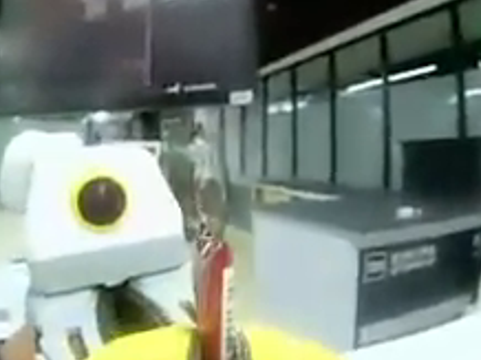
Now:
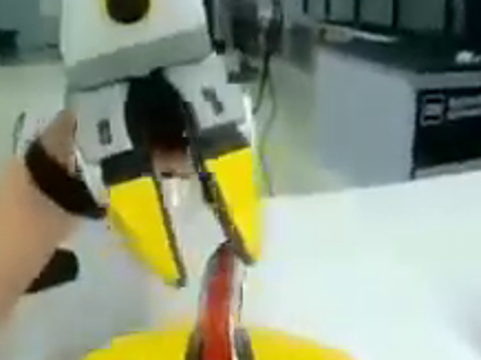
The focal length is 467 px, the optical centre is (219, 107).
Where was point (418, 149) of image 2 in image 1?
[361, 306]
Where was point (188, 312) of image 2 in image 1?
out of view
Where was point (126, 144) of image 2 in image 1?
out of view
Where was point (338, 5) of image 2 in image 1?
[275, 164]
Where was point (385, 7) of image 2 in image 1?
[322, 164]
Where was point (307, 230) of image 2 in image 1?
out of view
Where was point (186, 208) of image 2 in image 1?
out of view
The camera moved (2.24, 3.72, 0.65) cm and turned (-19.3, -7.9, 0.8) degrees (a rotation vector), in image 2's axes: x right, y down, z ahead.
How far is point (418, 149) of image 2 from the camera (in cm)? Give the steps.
Match in image 1: (361, 306)
Lens distortion: too large to triangulate
Depth by eye ≈ 206.3 cm
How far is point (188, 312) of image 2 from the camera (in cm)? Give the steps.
Match in image 1: out of view, so can't triangulate
Depth by eye ≈ 45.8 cm
